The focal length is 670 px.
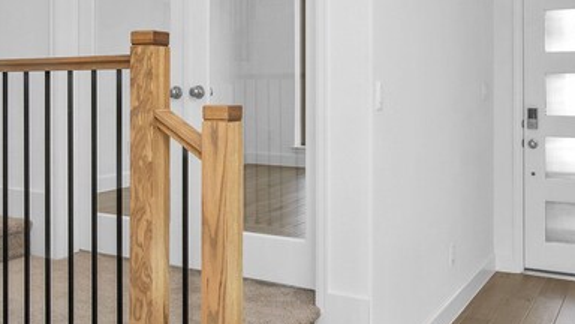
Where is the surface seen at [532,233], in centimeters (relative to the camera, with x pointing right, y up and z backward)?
(160, -46, -448)

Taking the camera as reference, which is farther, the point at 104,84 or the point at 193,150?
the point at 104,84

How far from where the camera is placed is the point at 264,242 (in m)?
2.85

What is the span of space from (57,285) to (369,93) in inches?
63.4

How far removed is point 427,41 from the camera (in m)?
3.09

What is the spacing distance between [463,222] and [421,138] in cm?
95

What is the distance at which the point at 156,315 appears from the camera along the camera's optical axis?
75.1 inches

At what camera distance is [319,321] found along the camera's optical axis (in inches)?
101

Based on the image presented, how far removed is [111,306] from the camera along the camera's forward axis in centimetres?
265

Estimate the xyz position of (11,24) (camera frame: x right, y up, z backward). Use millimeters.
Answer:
(-1457, 721, -3429)

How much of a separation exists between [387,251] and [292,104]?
27.9 inches

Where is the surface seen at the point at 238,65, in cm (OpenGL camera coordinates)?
(-21, 43, -291)

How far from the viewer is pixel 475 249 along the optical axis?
405cm

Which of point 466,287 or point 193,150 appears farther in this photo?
point 466,287

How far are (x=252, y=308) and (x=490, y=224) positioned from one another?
7.87 ft

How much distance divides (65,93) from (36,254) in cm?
85

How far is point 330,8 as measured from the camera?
2479mm

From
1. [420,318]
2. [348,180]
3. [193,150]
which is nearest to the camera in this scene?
[193,150]

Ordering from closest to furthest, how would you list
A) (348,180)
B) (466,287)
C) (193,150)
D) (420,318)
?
(193,150) → (348,180) → (420,318) → (466,287)

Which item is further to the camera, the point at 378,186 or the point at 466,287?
the point at 466,287

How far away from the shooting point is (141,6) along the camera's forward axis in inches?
124

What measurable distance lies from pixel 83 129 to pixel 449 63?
192 centimetres

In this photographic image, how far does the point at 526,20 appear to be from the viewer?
4.38 meters
